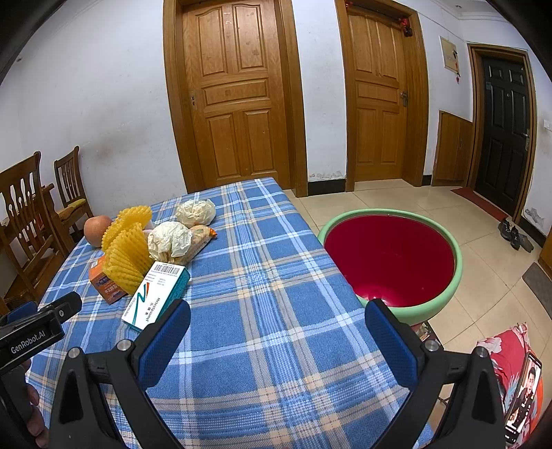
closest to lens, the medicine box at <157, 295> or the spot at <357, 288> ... medicine box at <157, 295>
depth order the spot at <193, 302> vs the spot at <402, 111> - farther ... spot at <402, 111>
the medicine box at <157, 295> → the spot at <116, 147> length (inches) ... 69
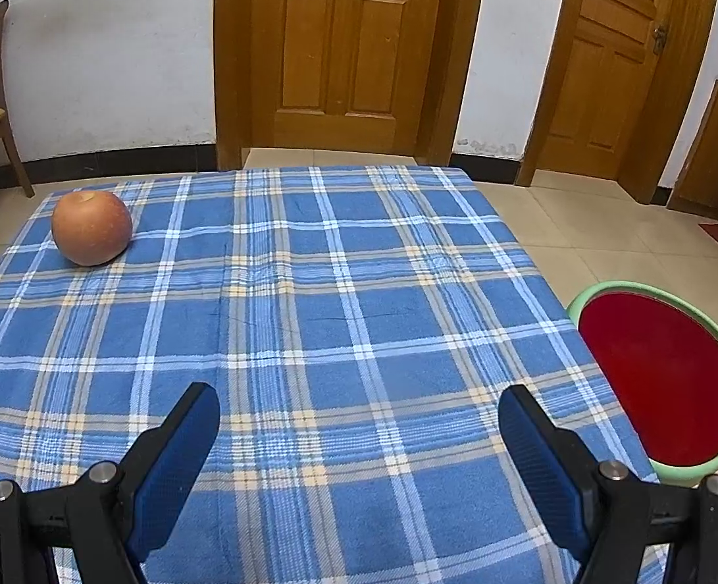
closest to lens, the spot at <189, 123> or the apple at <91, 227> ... apple at <91, 227>
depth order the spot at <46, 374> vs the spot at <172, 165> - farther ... spot at <172, 165>
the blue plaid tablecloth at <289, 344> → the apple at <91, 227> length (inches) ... 8
